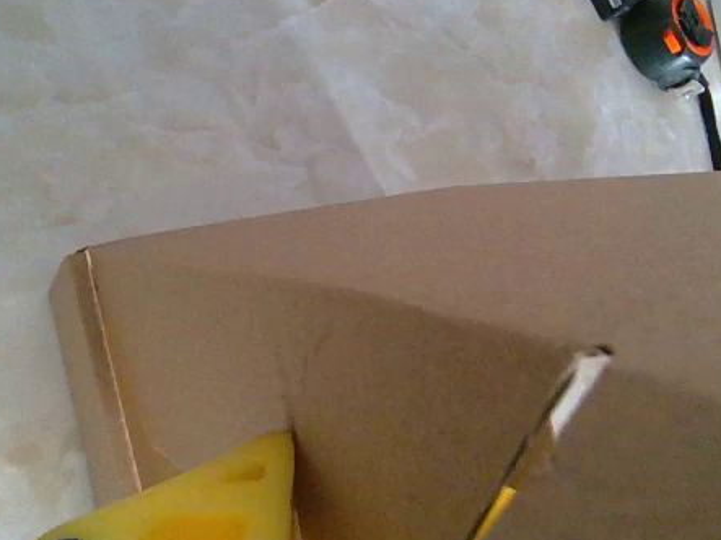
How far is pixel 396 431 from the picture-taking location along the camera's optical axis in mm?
73

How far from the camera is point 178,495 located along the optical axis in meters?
0.075

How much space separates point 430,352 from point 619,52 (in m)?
0.409

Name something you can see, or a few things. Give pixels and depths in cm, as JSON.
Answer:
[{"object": "orange tape measure", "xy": [674, 25], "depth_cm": 39.0}]

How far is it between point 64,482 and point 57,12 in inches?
6.38

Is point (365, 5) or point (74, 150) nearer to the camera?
point (74, 150)

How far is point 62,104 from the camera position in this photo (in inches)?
8.56

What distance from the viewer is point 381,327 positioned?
7.4cm

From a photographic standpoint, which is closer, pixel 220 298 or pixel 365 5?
pixel 220 298

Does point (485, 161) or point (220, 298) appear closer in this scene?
point (220, 298)

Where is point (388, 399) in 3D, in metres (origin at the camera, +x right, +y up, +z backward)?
(0.003, -0.015, -0.074)

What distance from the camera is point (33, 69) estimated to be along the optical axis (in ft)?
0.703

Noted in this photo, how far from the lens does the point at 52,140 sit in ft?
0.702

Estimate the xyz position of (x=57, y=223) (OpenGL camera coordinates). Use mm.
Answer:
(-102, 16, -211)

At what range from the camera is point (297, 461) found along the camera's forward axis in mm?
89

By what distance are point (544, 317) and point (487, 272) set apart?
0.88 inches

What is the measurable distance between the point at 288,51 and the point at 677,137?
0.292 metres

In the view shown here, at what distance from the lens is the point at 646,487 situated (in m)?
0.050
